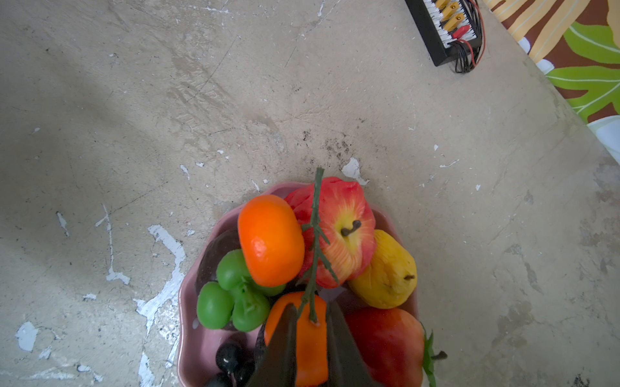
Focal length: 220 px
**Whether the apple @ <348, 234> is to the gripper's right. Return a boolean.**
true

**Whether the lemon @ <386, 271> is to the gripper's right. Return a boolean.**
true

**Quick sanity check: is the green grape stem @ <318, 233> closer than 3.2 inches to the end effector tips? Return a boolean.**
true

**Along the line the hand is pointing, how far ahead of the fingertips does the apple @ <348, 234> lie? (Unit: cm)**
Around 4.6 centimeters forward.

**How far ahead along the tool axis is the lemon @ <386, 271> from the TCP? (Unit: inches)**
2.1 inches.

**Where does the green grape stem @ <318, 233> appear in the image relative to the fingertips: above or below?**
The green grape stem @ <318, 233> appears above the fingertips in the image.

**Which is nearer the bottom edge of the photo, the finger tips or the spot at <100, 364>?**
The spot at <100, 364> is nearer the bottom of the photo than the finger tips.

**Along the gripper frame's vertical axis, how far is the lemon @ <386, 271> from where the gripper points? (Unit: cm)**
Move the gripper 2.7 centimeters down.

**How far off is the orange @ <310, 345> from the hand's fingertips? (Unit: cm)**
Distance is 2.0 centimeters.

